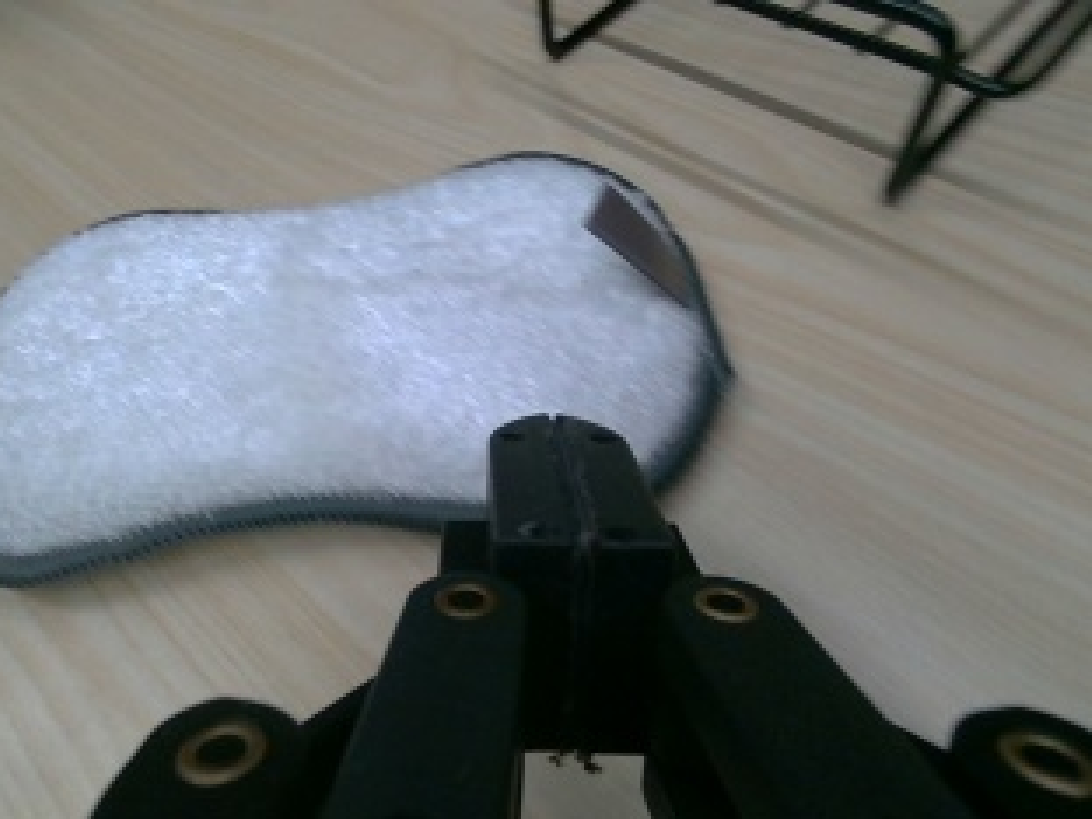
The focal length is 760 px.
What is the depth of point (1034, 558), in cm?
13.3
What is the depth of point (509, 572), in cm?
7.5
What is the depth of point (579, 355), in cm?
16.0
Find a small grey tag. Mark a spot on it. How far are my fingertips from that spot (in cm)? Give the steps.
Where the fingertips would meet: pixel (535, 464), depth ≈ 11.2 cm
Small grey tag: pixel (617, 222), depth ≈ 17.3 cm
Forward = object depth − fingertip depth = 17.3 − 11.2 = 6.1 cm
Right of the fingertips ≈ 2.4 cm
Down from the fingertips ≈ -5.1 cm
Total distance = √(forward² + right² + down²) = √(6.1² + 2.4² + (-5.1)²) = 8.3 cm
